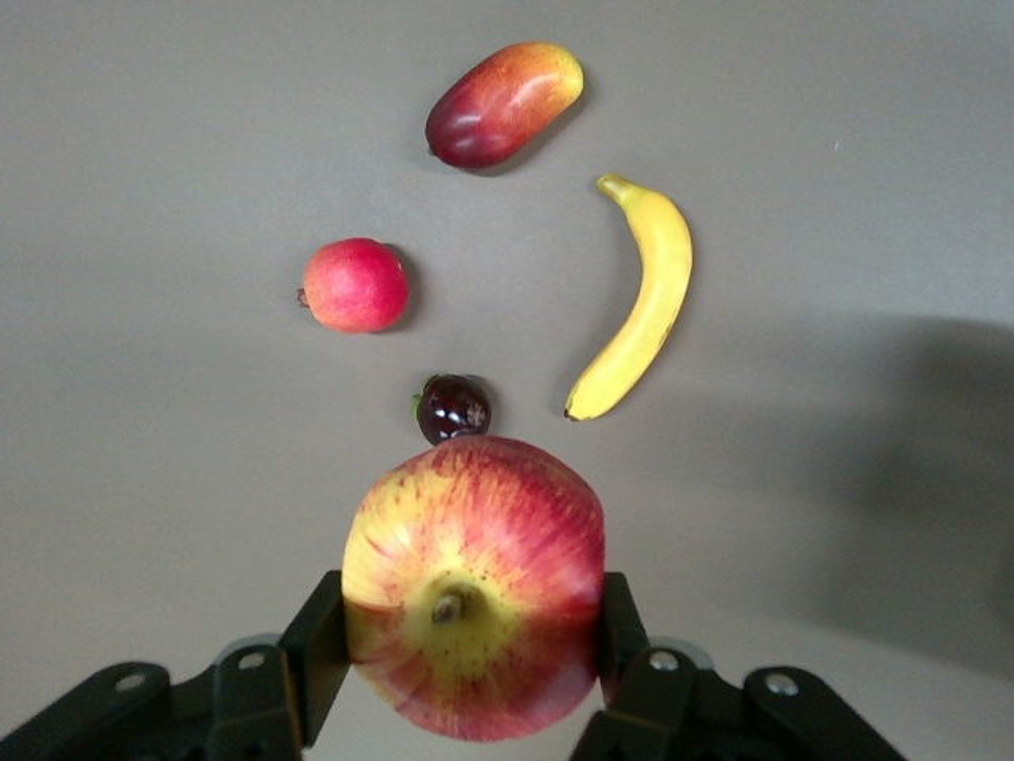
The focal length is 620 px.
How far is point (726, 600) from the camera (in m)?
0.524
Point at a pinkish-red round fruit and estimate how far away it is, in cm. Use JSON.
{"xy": [354, 292], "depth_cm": 45.9}
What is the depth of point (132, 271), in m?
0.553
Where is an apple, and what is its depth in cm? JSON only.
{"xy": [472, 566], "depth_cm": 13.2}
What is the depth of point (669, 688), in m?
0.105
